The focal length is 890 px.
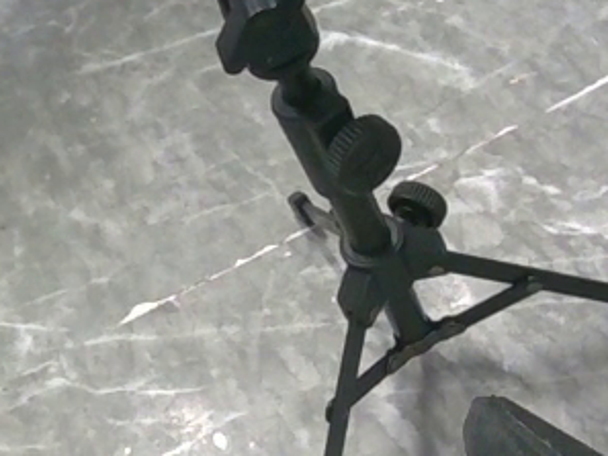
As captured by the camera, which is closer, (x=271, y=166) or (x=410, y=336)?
(x=410, y=336)

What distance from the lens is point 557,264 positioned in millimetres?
381

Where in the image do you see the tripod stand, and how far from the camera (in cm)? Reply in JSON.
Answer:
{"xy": [381, 289], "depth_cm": 31.4}

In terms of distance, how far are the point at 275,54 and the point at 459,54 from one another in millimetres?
272

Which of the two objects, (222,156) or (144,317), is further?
(222,156)

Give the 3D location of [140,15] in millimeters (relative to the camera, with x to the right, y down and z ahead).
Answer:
(-106, -135, 574)

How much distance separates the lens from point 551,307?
37.2 cm

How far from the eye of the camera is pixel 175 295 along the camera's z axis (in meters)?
0.437

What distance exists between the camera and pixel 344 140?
240mm

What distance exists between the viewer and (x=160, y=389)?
0.409 metres

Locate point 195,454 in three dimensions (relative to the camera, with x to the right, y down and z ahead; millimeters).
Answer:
(-48, 100, 383)

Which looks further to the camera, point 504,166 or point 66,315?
point 66,315

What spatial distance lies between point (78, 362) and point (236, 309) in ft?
0.281

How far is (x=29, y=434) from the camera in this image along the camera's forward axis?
16.46 inches

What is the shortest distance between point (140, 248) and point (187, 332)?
63 millimetres

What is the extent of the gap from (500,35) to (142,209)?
0.671 feet

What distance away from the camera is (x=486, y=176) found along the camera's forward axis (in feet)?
1.374

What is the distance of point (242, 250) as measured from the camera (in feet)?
1.443
